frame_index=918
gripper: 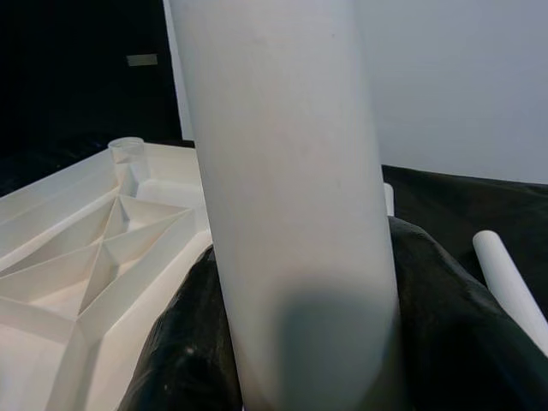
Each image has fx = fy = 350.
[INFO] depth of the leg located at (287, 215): 0.057 meters
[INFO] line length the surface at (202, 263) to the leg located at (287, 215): 0.025 meters
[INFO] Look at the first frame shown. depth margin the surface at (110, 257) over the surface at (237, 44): 0.271 meters
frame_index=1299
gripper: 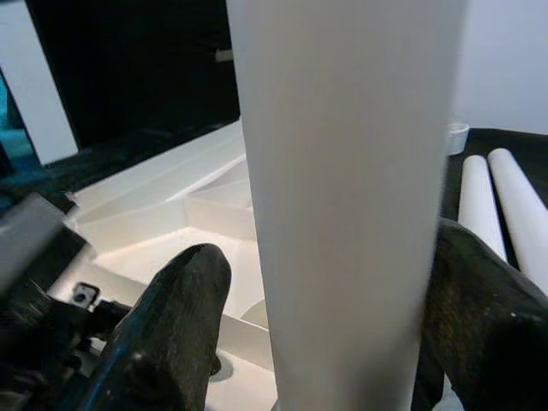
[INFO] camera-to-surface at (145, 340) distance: 0.059 meters
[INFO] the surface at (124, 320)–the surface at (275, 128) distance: 0.045 meters
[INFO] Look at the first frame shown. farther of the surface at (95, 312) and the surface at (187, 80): the surface at (95, 312)
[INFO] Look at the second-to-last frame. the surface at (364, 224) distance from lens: 0.060 meters
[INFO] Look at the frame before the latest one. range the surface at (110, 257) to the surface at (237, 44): 0.319 meters
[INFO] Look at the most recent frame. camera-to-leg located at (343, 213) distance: 0.061 meters
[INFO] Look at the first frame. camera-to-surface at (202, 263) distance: 0.072 meters
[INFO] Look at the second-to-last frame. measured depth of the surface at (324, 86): 0.057 meters
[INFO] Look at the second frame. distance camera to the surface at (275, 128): 0.061 meters
